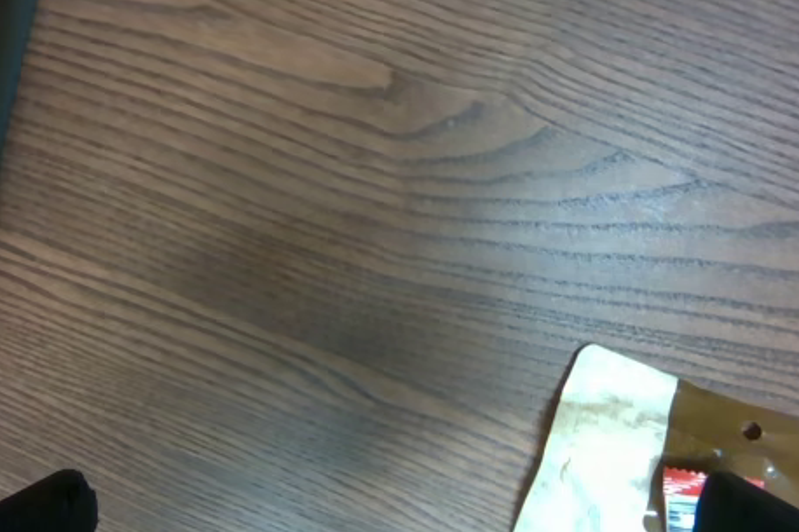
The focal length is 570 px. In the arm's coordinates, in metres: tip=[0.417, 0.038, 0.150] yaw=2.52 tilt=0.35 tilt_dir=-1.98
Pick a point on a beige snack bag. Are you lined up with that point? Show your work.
Beige snack bag: pixel (641, 422)
Spot straight below the gripper: (413, 340)
Gap right in the image ≈ 0.098 m
Gap up in the image ≈ -0.033 m
Image right, in the arm's axes = (cos(yaw), sin(yaw)) = (cos(2.52), sin(2.52)) = (-0.813, 0.582)
Image up, in the arm's axes = (-sin(yaw), cos(yaw)) = (-0.582, -0.813)
Move = gap right * image right + gap up * image up = 0.098 * (-0.813, 0.582) + (-0.033) * (-0.582, -0.813) = (-0.060, 0.084) m
Goal = tip + move = (0.417, 0.038) + (-0.060, 0.084) = (0.357, 0.122) m
Length of the move = sqrt((-0.060)^2 + 0.084^2) = 0.103 m
Lined up (within 0.02 m)? 0.103 >= 0.02, so no
